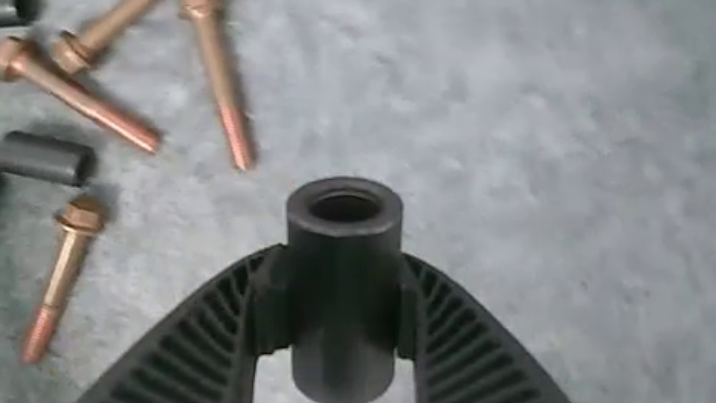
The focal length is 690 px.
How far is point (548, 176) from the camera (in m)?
0.28
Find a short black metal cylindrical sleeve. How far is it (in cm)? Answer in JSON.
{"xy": [342, 263], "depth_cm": 11.5}
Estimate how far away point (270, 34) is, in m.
0.28
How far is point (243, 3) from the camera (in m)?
0.28
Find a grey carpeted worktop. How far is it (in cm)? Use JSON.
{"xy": [645, 22], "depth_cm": 26.8}
